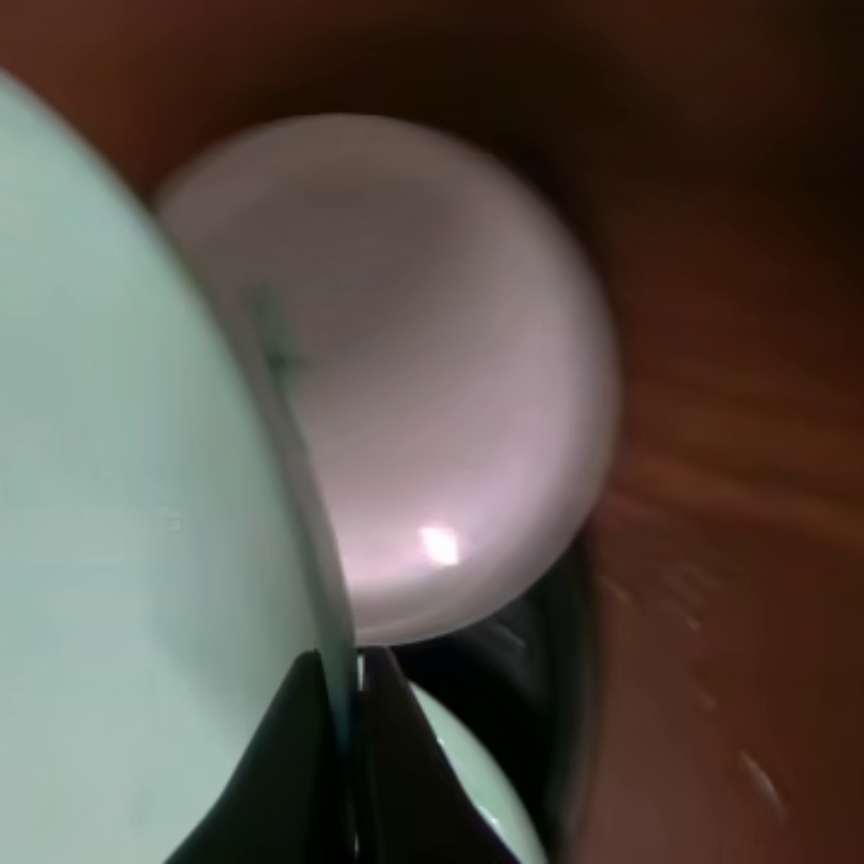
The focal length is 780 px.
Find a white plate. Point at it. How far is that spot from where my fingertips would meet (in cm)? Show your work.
Where the fingertips would meet: at (329, 715), depth ≈ 9.5 cm
White plate: at (447, 361), depth ≈ 28.8 cm
Forward = object depth − fingertip depth = 28.8 − 9.5 = 19.3 cm
Right of the fingertips ≈ 4.3 cm
Down from the fingertips ≈ -6.0 cm
Distance = √(forward² + right² + down²) = √(19.3² + 4.3² + (-6.0)²) = 20.7 cm
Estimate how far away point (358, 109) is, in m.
0.323
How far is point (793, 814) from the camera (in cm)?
27.7
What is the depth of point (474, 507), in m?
0.288
